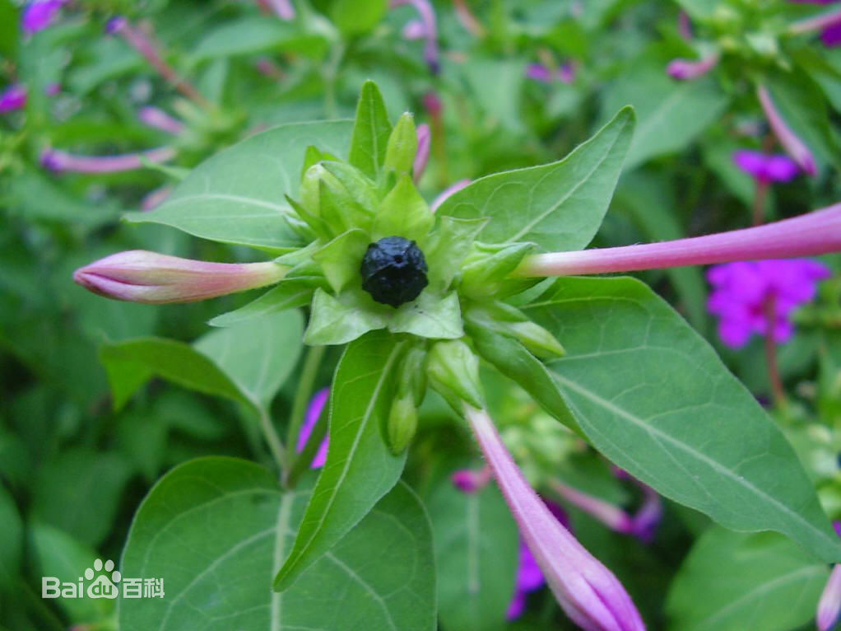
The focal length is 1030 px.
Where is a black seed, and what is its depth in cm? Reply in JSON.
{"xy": [393, 271], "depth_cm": 10.7}
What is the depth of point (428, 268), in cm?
11.2
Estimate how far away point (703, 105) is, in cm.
18.8
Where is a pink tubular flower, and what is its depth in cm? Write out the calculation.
Location: (170, 277)
Edges: (73, 277), (283, 275)
Span in the image = sqrt((283 - 73)^2 + (277 - 275)^2) = 210 px
Actual span: about 2.2 cm
Distance from the camera = focal length * actual span / span in the image = 1030 * 2.2 / 210 = 10.8 cm
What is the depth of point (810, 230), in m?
0.10
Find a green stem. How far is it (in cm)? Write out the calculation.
Location: (303, 398)
Edges: (287, 460), (316, 346)
Span in the image = sqrt((316 - 287)^2 + (460 - 346)^2) = 118 px
Actual span: about 1.6 cm
Distance from the camera = focal length * actual span / span in the image = 1030 * 1.6 / 118 = 14.0 cm
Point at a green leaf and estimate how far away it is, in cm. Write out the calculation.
Location: (350, 452)
Edges: (284, 589), (387, 334)
Span in the image = sqrt((387 - 284)^2 + (589 - 334)^2) = 275 px
Actual span: about 2.9 cm
Distance from the camera = focal length * actual span / span in the image = 1030 * 2.9 / 275 = 10.9 cm
